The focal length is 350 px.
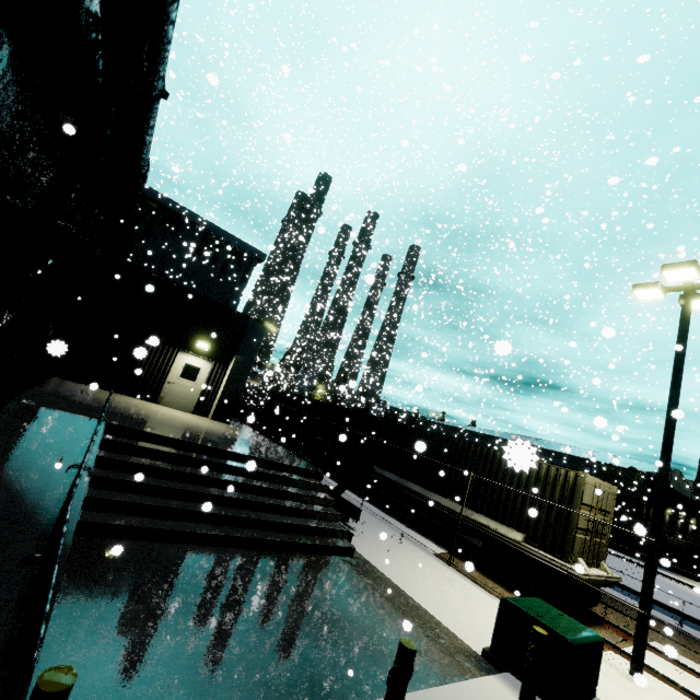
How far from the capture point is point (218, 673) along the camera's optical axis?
4223 mm

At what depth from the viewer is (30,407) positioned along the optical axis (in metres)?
7.48

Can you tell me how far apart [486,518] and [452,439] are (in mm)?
3350

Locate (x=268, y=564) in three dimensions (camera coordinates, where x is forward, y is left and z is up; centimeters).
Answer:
(737, 172, -453)

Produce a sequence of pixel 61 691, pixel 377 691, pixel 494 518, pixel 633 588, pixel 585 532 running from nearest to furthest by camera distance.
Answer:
pixel 61 691 → pixel 377 691 → pixel 585 532 → pixel 494 518 → pixel 633 588

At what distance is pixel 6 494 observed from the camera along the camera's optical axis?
5.08m

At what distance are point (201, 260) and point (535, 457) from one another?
3334cm

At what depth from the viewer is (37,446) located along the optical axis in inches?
252

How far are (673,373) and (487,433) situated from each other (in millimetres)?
42984

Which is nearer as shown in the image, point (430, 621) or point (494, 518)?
point (430, 621)

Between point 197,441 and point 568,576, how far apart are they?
440 inches

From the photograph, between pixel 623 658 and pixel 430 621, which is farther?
pixel 623 658

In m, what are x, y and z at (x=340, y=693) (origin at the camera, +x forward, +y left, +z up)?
(4.55, 0.12, -4.47)

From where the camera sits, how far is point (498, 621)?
6.75 m

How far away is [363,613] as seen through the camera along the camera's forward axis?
6738mm

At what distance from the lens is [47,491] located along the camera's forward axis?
549cm

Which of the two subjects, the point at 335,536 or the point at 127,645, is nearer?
the point at 127,645

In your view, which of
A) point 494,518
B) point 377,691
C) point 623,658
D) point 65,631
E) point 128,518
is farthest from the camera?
point 494,518

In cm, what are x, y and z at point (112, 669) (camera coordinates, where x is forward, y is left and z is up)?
(380, 258, -347)

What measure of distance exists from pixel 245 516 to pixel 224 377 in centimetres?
904

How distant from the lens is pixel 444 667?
587 cm

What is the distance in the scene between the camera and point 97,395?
1188 centimetres

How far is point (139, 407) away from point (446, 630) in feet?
37.2
